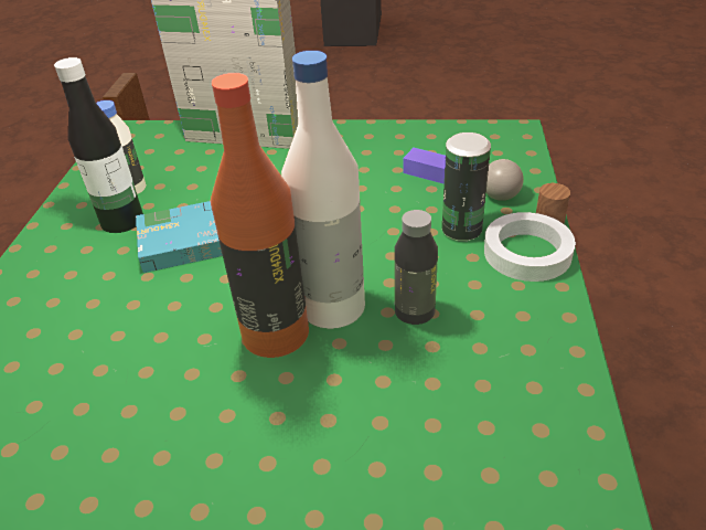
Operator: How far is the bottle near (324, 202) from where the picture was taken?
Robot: 61.7 cm
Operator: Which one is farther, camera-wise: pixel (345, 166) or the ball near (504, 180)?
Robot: the ball near (504, 180)
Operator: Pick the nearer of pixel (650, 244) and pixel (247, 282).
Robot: pixel (247, 282)
